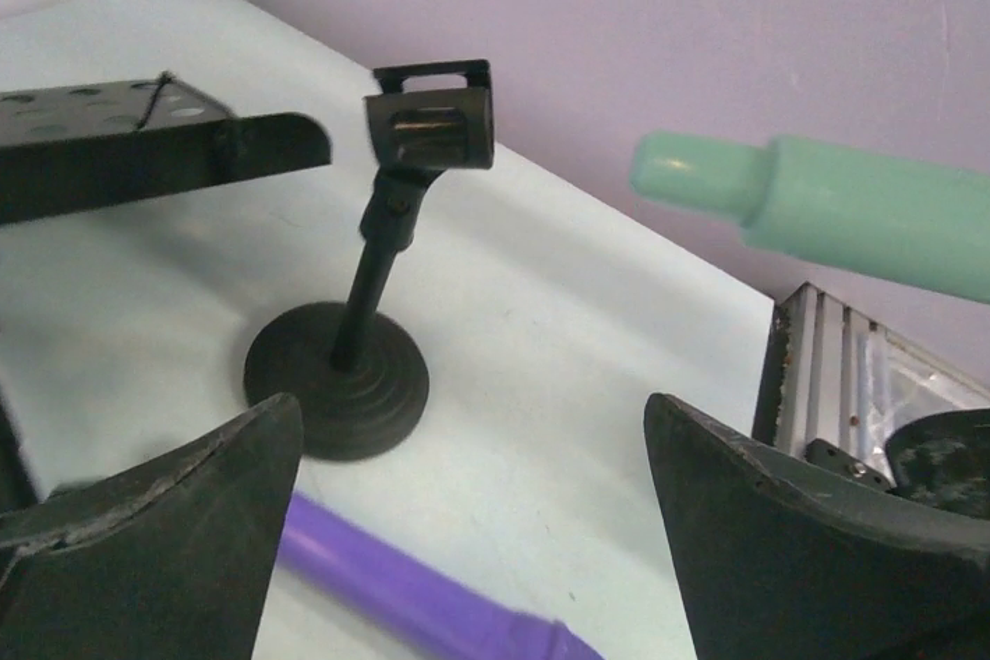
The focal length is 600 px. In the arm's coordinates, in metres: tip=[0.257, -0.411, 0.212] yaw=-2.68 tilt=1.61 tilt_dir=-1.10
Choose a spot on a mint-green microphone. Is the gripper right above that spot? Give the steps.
Mint-green microphone: at (930, 226)
Where the gripper would land: (352, 633)
Error right in the picture: about 0.105 m
Error up in the picture: about 0.036 m
Picture right, in the arm's axes = (cos(yaw), sin(yaw)) = (cos(-2.68), sin(-2.68)) = (-0.895, -0.445)
Picture up, in the arm's axes = (-sin(yaw), cos(yaw)) = (0.445, -0.895)
Move = error right * picture right + error up * picture up = 0.105 * (-0.895, -0.445) + 0.036 * (0.445, -0.895) = (-0.078, -0.079) m
New position = tip + move = (0.257, -0.411) + (-0.078, -0.079) = (0.179, -0.490) m
Length of the move = sqrt((-0.078)^2 + (-0.079)^2) = 0.111 m
Lined up (within 0.02 m)? 0.111 >= 0.02, so no
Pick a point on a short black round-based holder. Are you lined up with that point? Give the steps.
Short black round-based holder: at (335, 355)
Where the gripper would land: (352, 633)
Error right in the picture: about -0.034 m
Error up in the picture: about 0.141 m
Picture right, in the arm's axes = (cos(yaw), sin(yaw)) = (cos(-2.68), sin(-2.68)) = (-0.895, -0.445)
Picture up, in the arm's axes = (-sin(yaw), cos(yaw)) = (0.445, -0.895)
Move = error right * picture right + error up * picture up = -0.034 * (-0.895, -0.445) + 0.141 * (0.445, -0.895) = (0.093, -0.111) m
New position = tip + move = (0.257, -0.411) + (0.093, -0.111) = (0.350, -0.522) m
Length of the move = sqrt(0.093^2 + (-0.111)^2) = 0.145 m
Lined up (within 0.02 m)? 0.145 >= 0.02, so no
